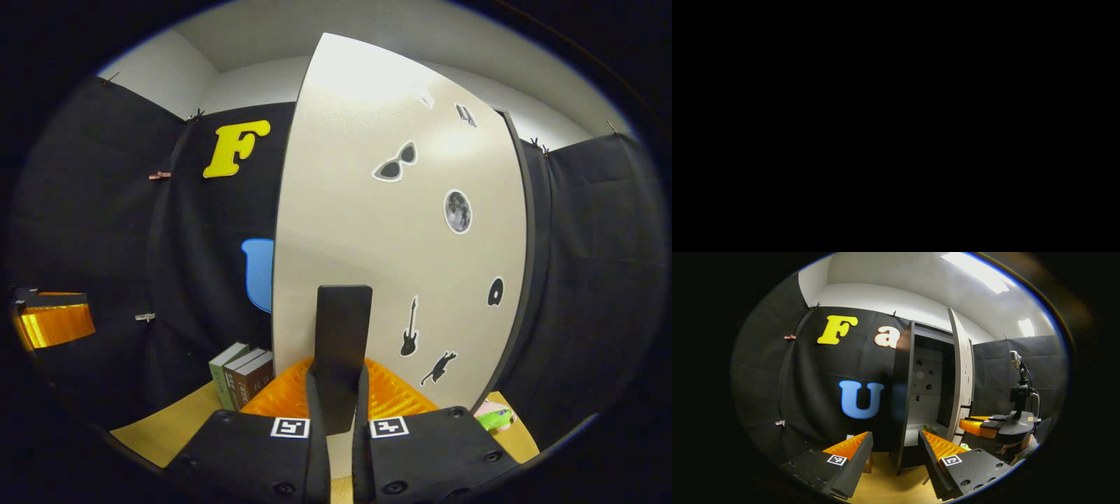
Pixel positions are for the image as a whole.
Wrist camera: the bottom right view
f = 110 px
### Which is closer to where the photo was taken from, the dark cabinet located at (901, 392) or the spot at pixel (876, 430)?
the dark cabinet located at (901, 392)

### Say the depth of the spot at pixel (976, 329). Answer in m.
1.466 meters

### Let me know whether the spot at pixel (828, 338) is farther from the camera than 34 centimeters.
yes

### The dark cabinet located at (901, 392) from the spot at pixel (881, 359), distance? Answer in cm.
44.4 centimeters

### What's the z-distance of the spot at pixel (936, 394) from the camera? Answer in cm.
79.2 centimeters

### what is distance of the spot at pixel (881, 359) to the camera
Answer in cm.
84.0 centimeters

